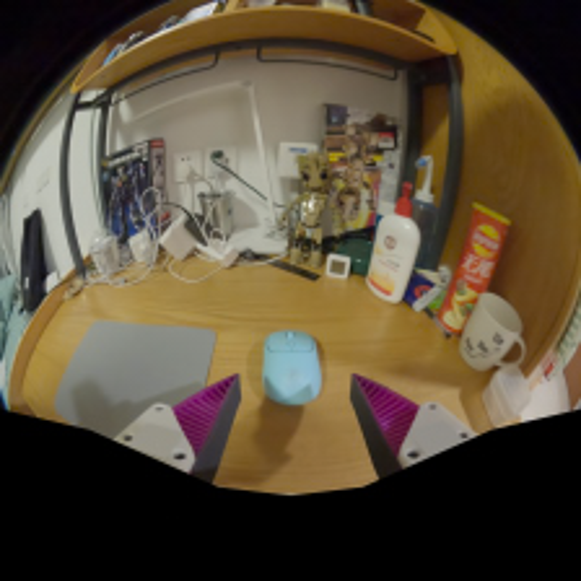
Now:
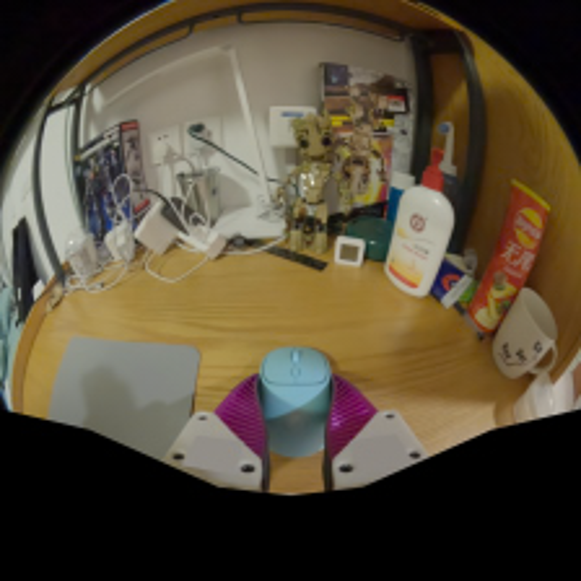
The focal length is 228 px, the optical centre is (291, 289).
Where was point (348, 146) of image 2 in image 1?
[343, 179]
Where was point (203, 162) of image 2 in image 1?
[220, 185]
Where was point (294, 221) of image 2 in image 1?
[294, 241]
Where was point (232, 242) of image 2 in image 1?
[242, 255]
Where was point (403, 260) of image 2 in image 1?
[379, 273]
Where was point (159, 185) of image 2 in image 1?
[180, 200]
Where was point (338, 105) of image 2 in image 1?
[336, 143]
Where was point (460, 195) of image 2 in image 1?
[436, 219]
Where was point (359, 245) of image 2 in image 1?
[345, 261]
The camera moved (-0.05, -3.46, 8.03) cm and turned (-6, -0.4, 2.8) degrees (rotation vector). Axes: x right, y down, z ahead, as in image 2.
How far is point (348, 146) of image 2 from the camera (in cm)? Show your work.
Match in image 1: (343, 179)
Lens distortion: too large to triangulate
Depth: about 35.9 cm
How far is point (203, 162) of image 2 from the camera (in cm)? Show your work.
Match in image 1: (220, 185)
Lens distortion: too large to triangulate
Depth: about 41.7 cm
